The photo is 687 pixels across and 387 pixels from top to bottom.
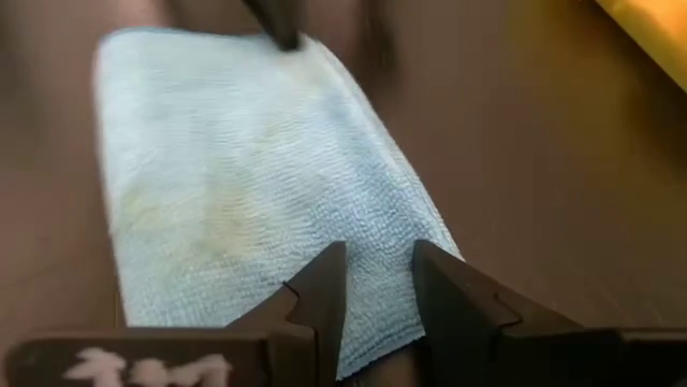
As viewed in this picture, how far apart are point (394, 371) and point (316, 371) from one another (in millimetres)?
55

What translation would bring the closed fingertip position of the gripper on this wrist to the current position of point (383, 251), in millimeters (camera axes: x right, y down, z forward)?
(2, 0, 9)

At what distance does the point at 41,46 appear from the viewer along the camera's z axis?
0.692 ft

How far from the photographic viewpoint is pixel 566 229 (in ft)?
0.430

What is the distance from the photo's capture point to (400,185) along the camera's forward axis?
0.125 metres

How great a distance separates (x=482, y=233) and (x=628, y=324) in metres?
0.052

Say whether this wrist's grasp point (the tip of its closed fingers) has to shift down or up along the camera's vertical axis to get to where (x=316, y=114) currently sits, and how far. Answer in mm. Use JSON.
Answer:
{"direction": "up", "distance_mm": 52}

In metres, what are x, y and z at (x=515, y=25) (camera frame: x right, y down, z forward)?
(0.101, -0.101, 0.206)

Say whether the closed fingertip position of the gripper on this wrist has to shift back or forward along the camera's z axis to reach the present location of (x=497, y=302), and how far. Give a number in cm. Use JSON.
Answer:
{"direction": "back", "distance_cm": 4.3}

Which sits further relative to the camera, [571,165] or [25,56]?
[25,56]

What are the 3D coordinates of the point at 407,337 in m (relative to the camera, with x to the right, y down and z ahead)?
(0.019, 0.044, 0.107)

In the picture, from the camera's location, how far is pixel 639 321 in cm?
11.3

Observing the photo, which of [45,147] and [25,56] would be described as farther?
[25,56]

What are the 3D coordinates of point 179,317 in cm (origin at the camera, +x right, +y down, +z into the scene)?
(-5.2, 3.9, 10.9)

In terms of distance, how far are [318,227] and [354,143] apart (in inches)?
1.43

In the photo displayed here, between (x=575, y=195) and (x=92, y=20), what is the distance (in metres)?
0.294

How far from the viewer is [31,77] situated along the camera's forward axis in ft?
0.636

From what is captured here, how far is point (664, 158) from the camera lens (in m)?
0.147

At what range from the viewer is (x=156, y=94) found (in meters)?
0.147

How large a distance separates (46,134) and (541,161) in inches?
9.08

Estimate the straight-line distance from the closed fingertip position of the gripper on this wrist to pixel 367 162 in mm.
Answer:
37

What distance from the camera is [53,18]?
23.0 centimetres

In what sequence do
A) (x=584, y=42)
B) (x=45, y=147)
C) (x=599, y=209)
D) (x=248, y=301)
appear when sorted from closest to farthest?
(x=248, y=301) < (x=599, y=209) < (x=45, y=147) < (x=584, y=42)

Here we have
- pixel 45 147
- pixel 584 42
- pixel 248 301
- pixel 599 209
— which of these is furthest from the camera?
pixel 584 42

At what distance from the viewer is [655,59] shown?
0.558ft

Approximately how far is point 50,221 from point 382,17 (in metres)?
0.200

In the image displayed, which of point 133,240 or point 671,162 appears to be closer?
point 133,240
